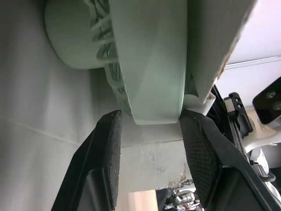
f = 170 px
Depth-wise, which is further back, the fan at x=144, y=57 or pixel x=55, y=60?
From the camera's viewpoint, the farther of the fan at x=144, y=57 and pixel x=55, y=60 is pixel x=55, y=60.
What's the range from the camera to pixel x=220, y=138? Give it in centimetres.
The distance from the camera to pixel x=220, y=138 is 6.6 cm.
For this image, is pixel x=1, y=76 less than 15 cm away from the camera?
yes
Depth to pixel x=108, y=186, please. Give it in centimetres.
From the lens, pixel x=108, y=186 is about 6.2 cm away.
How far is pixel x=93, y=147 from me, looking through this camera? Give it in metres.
The estimated depth of pixel x=93, y=147 from the camera is 0.066 m.
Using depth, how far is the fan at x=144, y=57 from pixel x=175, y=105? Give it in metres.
The straight-line distance between the fan at x=144, y=57 and pixel x=175, y=105 is 0.028 m.
